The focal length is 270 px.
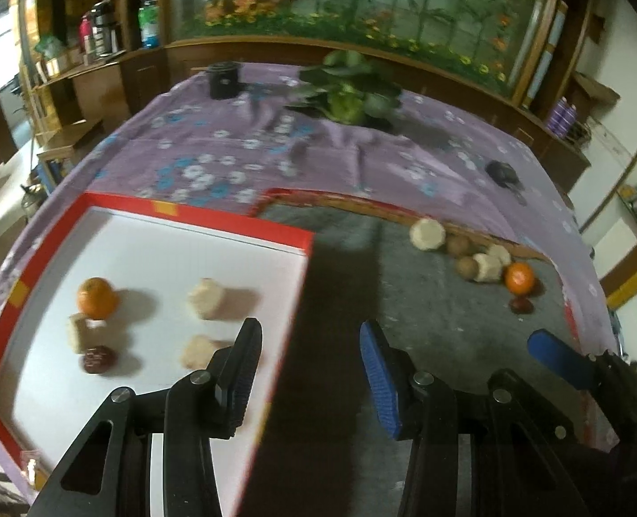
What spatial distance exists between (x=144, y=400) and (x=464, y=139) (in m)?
0.587

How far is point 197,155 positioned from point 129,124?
181mm

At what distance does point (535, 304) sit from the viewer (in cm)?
23.6

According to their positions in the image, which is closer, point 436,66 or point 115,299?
point 115,299

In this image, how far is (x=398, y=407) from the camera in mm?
68

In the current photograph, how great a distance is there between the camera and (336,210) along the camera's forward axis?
258 mm

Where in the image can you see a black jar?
(223, 80)

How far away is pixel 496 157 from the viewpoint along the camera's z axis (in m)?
0.439

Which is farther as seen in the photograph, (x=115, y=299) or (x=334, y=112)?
(x=334, y=112)

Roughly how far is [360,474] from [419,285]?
160 millimetres

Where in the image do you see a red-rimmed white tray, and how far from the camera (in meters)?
[233,227], 0.215 meters

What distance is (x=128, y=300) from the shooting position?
17.6 centimetres

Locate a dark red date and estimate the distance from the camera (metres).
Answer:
(98, 358), 0.131 metres

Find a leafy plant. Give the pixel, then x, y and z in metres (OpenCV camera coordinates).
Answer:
(349, 89), at (0.046, -0.243, 0.341)

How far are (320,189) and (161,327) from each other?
0.205 m

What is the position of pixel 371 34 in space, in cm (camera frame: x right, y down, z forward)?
(25.0, -101.2, 91.8)

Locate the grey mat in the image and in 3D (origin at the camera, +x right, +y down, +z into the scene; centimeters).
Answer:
(358, 292), at (3.2, 2.7, 21.5)

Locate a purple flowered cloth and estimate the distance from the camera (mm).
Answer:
(233,149), 316 mm

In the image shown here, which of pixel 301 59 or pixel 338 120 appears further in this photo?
pixel 301 59

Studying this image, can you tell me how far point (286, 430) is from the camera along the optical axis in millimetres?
146

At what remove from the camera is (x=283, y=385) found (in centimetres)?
16.2

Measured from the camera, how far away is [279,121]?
0.372 metres

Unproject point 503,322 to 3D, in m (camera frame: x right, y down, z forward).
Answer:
(0.180, 0.061, 0.219)
